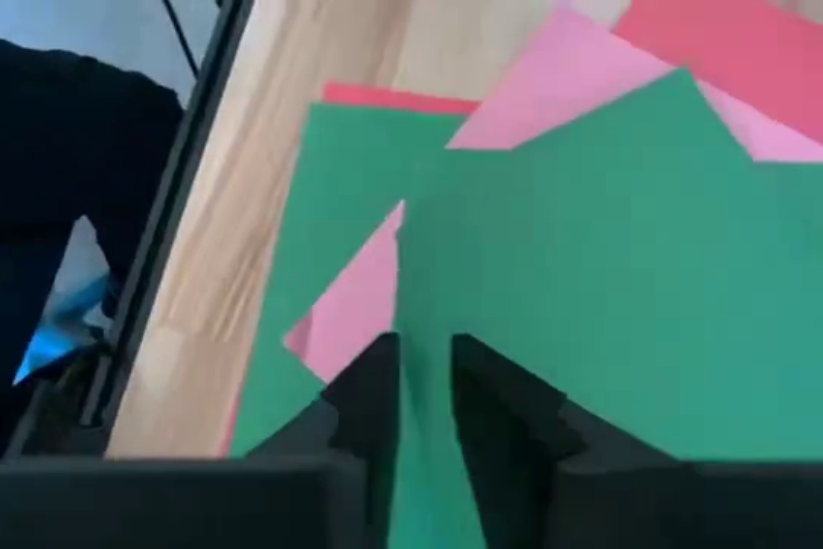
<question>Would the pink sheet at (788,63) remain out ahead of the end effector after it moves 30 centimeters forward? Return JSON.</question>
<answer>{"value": false}</answer>
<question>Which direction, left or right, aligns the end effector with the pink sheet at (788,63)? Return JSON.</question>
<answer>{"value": "right"}</answer>
